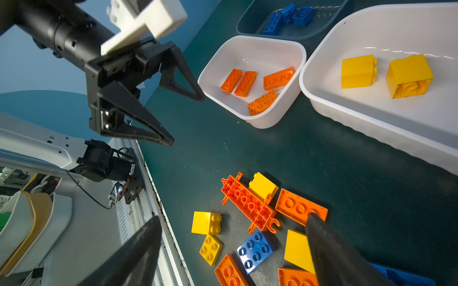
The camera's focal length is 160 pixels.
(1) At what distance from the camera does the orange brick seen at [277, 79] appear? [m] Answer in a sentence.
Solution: The depth of the orange brick seen at [277, 79] is 0.348 m.
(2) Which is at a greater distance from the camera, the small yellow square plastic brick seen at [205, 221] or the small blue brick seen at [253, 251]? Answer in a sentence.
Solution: Of the small yellow square plastic brick seen at [205, 221] and the small blue brick seen at [253, 251], the one farther from the camera is the small yellow square plastic brick.
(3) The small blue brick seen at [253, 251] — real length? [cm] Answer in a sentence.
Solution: The true length of the small blue brick seen at [253, 251], not its pixel size, is 5.0 cm.
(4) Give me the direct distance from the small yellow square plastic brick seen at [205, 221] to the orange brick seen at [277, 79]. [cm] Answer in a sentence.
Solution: A straight line from the small yellow square plastic brick seen at [205, 221] to the orange brick seen at [277, 79] would be 29.6 cm long.
